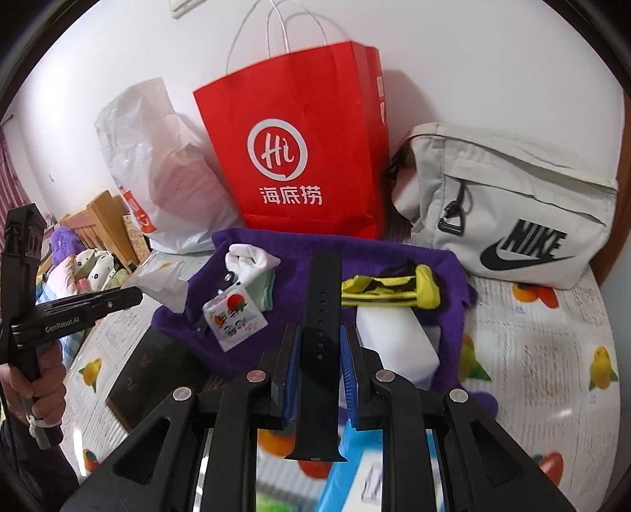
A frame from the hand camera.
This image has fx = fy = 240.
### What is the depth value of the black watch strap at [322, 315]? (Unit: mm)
125 mm

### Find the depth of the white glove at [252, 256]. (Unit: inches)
12.1 in

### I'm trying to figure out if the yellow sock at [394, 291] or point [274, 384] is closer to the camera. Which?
point [274, 384]

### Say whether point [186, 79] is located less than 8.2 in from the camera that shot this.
nope

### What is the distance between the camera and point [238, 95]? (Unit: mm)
228 mm

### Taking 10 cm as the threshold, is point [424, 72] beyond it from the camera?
yep

